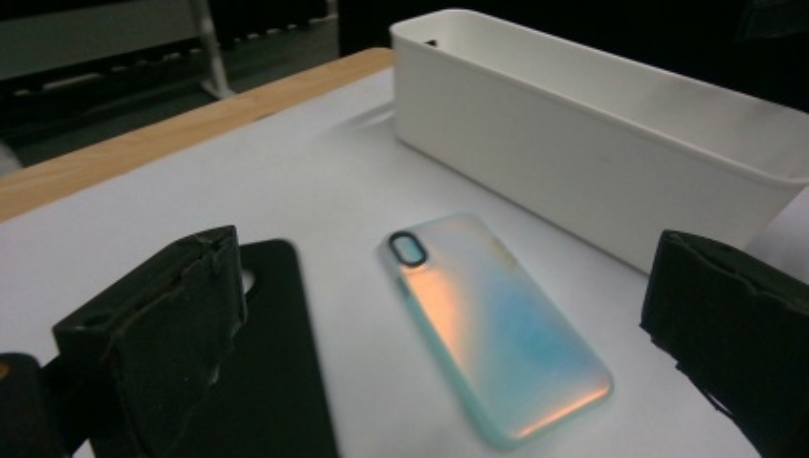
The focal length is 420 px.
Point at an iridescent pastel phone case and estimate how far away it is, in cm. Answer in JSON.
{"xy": [527, 371], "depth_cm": 21.7}
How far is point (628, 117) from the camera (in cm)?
31.2
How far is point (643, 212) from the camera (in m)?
0.245
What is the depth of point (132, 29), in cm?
138.5
